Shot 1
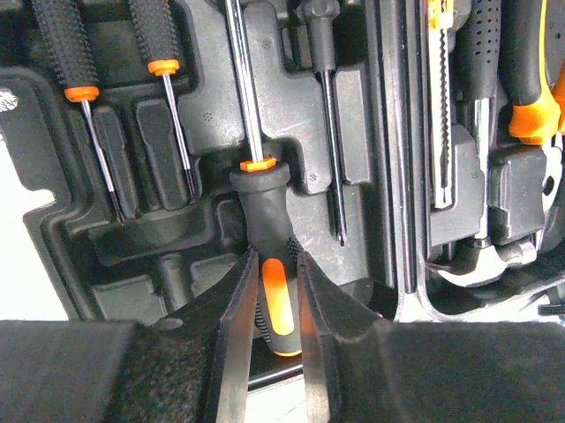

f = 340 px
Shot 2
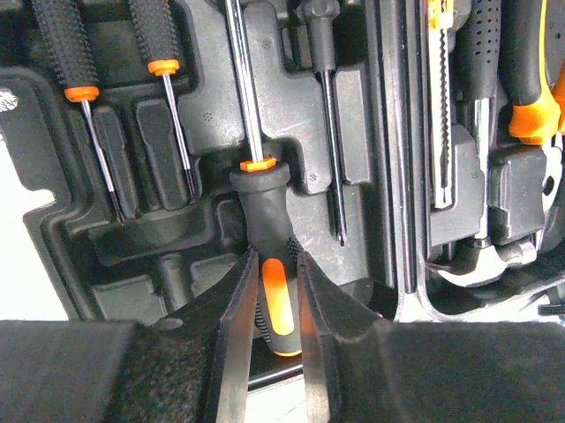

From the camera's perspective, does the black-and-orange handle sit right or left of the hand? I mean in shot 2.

right

